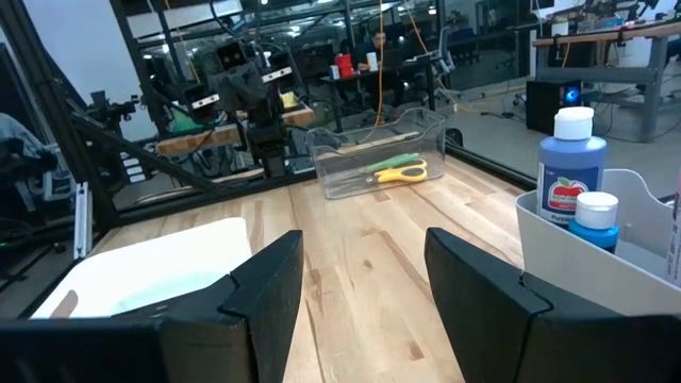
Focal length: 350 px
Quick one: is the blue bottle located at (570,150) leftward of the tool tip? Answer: no
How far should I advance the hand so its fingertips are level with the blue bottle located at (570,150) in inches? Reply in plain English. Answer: Estimated 7.4 in.
